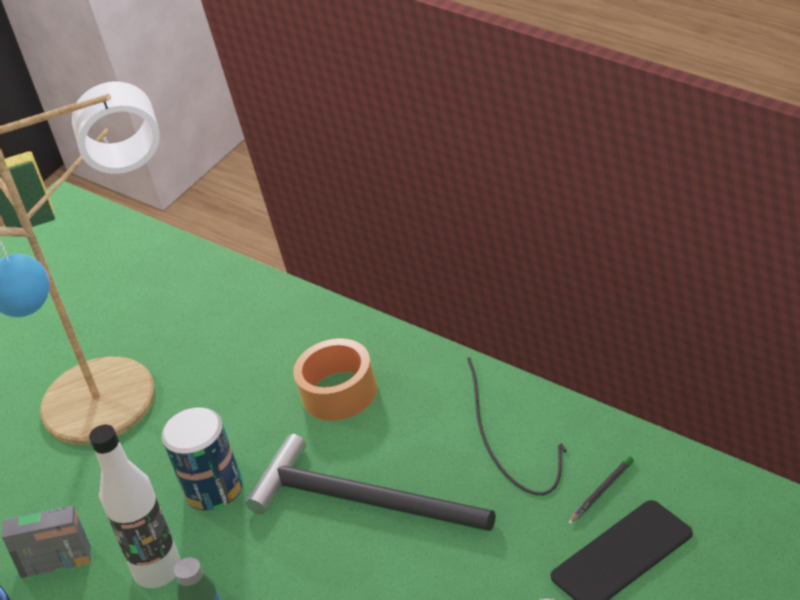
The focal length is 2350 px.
the phone at (622, 553) range from camera (feet): 8.7
depth of the spot at pixel (330, 71) (feet): 11.2
lens-to-spot at pixel (415, 513) distance (feet): 9.0
